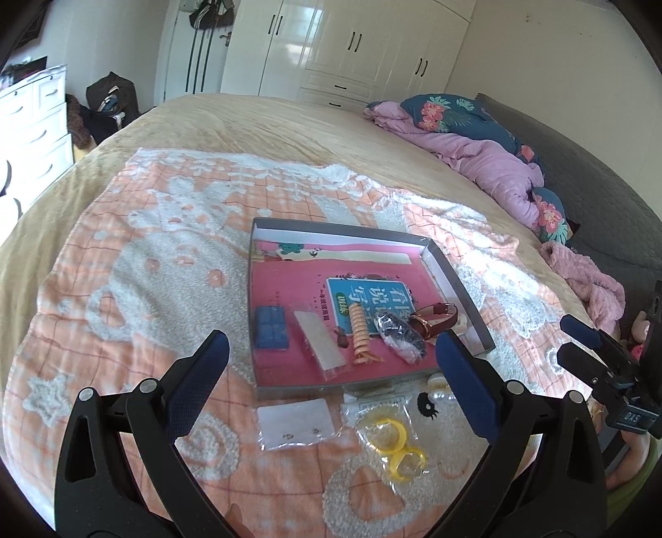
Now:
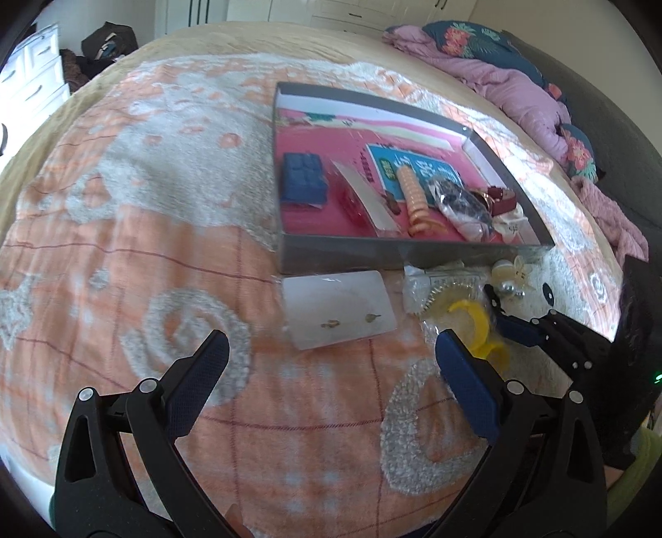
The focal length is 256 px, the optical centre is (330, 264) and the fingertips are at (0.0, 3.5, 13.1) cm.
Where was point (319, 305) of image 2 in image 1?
[281, 425]
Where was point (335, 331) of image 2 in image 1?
[291, 440]
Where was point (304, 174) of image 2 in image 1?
[271, 328]
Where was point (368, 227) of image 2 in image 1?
[318, 369]
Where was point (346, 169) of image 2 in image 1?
[305, 316]
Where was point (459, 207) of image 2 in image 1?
[399, 337]
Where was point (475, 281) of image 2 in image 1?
[400, 401]
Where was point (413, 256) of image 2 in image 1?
[351, 386]
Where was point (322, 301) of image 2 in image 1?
[283, 423]
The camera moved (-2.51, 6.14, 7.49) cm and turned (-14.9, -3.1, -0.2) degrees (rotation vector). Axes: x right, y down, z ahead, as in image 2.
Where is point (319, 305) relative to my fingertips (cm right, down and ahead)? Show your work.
Same point in image 1: (281, 425)
Lens distortion: too large to triangulate
Estimated depth ≈ 13.5 cm
Right of the camera = (x − centre x) × depth ÷ focal length = (319 − 330) × 13.5 ÷ 256 = -0.6 cm
Down from the camera = (y − centre y) × depth ÷ focal length = (305 − 264) × 13.5 ÷ 256 = 2.2 cm
From the fingertips = (right, down, depth) − fingertips = (-0.6, 2.2, 13.5) − (0.0, 3.5, 13.1) = (-0.6, -1.3, 0.4) cm
Between the fingers? maybe
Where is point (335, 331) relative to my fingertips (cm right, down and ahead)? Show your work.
Same point in image 1: (291, 440)
Lens distortion: too large to triangulate
Estimated depth ≈ 13.2 cm
Right of the camera ≈ 0.3 cm
Down from the camera ≈ 3.6 cm
From the fingertips = (right, down, depth) − fingertips = (0.3, 3.6, 13.2) − (0.0, 3.5, 13.1) = (0.3, 0.1, 0.1) cm
Between the fingers? yes
